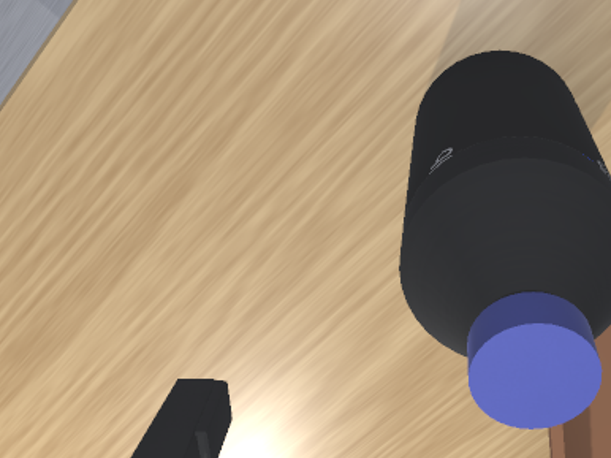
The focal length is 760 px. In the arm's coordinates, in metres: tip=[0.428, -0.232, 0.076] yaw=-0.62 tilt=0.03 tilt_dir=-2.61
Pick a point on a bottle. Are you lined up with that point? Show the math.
Bottle: pixel (515, 236)
Spot straight below the gripper: (473, 274)
Error right in the picture ≈ 0.010 m
Error up in the picture ≈ 0.008 m
Picture right, in the arm's axes = (cos(yaw), sin(yaw)) = (cos(-0.62), sin(-0.62)) = (0.814, -0.581)
Picture up, in the arm's axes = (-sin(yaw), cos(yaw)) = (0.581, 0.814)
Move = error right × picture right + error up × picture up = 0.010 × (0.814, -0.581) + 0.008 × (0.581, 0.814) = (0.013, 0.001) m
Goal = tip + move = (0.428, -0.232) + (0.013, 0.001) = (0.441, -0.231) m
Distance to move = √(0.013² + 0.001²) = 0.013 m
Lined up (within 0.02 m)? 0.013 < 0.02, so yes
